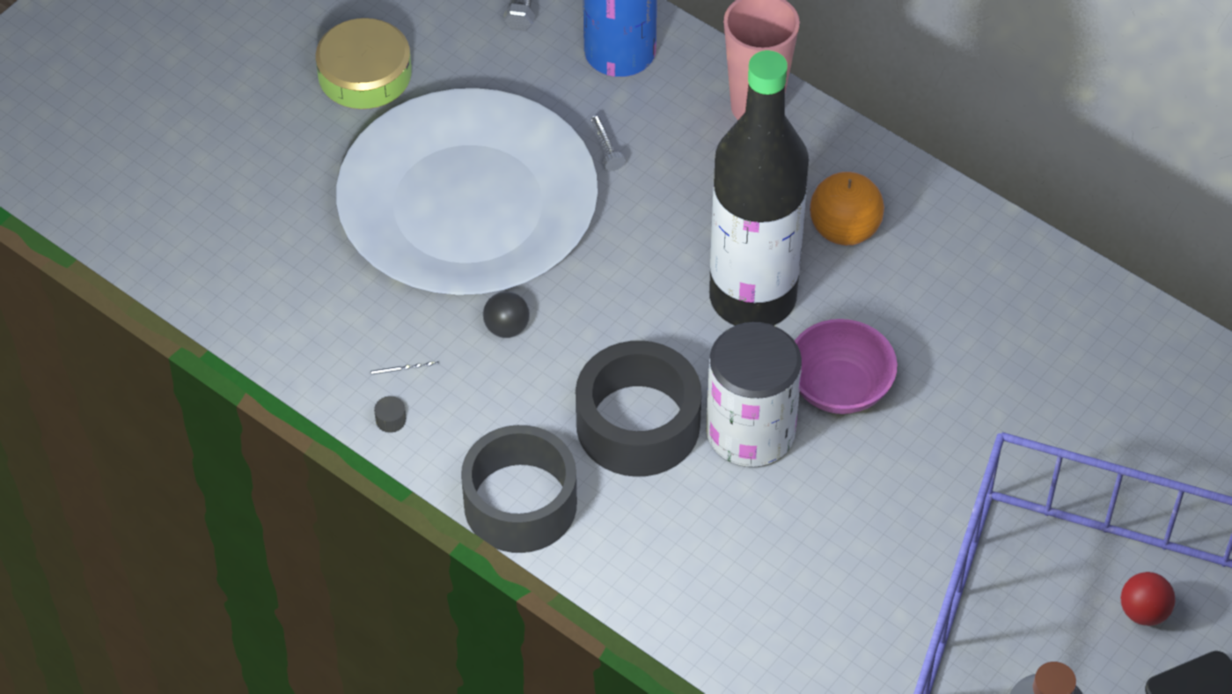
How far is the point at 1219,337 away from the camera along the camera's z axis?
2.41m

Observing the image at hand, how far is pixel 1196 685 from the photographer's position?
2.21 meters

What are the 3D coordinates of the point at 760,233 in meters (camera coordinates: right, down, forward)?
(0.118, -0.092, 2.306)

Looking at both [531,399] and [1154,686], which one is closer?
[1154,686]

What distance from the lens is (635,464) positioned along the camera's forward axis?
2.32m

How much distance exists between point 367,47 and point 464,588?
96.8 cm

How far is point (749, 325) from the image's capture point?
2.29 meters

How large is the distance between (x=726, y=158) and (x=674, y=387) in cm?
21.0

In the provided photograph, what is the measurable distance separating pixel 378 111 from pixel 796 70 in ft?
1.97

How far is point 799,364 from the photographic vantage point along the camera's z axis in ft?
7.43

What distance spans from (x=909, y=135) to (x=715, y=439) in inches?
28.12

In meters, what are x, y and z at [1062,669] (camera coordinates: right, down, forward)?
(0.325, 0.235, 2.062)

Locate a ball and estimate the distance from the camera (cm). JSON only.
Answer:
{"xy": [506, 314], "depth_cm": 238.2}

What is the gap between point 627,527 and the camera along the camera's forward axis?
7.562 feet

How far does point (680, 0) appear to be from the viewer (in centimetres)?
304.5

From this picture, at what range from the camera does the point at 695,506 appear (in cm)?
231.6

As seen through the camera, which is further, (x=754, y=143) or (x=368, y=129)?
(x=368, y=129)

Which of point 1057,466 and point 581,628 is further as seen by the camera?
point 1057,466

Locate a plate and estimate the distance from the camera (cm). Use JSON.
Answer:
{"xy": [466, 191], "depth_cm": 249.8}
